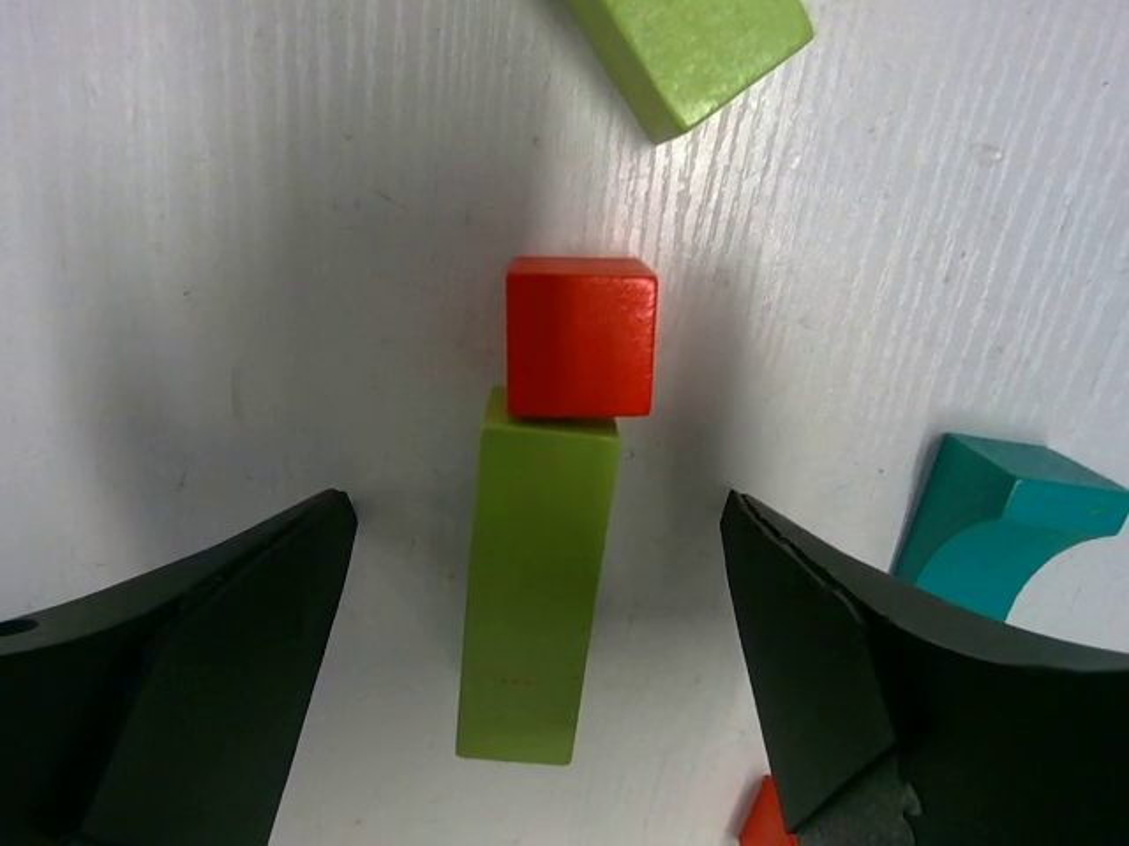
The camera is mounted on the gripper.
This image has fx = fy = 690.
- If someone looked at this image through the back of the sheet, on which side of the teal arch block at (1006, 506) would they see the lime green block at (547, 474), right or left?
A. left
B. right
- B. right
- In the camera image, which way does the gripper travel when it goes straight from the teal arch block at (1006, 506) over to the lime green block at (547, 474): right or left?
A. left
B. right
- A. left
- Once the picture is rotated 180 degrees, which would have the larger top-origin y pixel value, the red cube at (577, 312) or the teal arch block at (1006, 506)?
A. the red cube
B. the teal arch block
- A. the red cube
